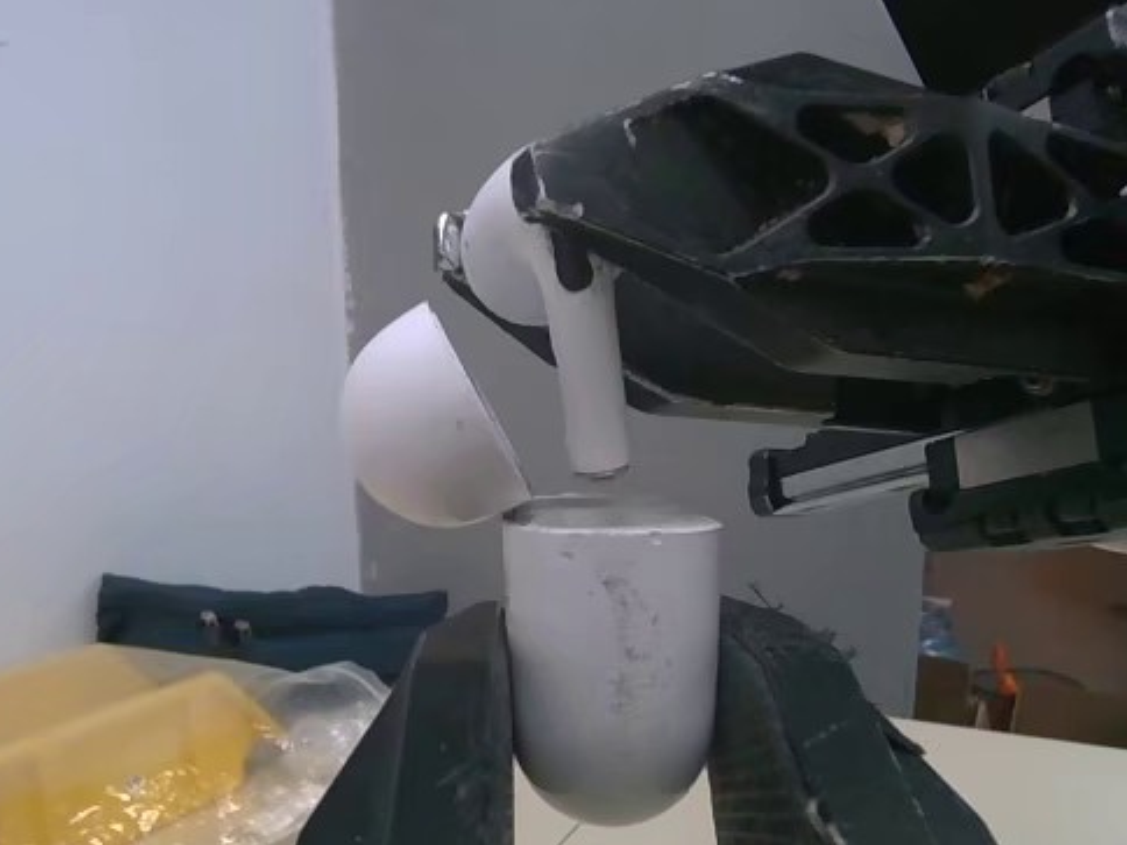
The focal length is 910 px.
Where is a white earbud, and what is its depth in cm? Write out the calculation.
Pixel: (513, 273)
Edges: (487, 182), (625, 425)
Span in pixels = √((625 − 487)² + (425 − 182)²) = 279 px
Physical span ≈ 2.5 cm
Distance = focal length × physical span / span in pixels = 910 × 2.5 / 279 = 8.2 cm
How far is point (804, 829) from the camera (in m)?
0.063
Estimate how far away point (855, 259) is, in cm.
7.0
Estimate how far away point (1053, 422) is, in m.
0.104
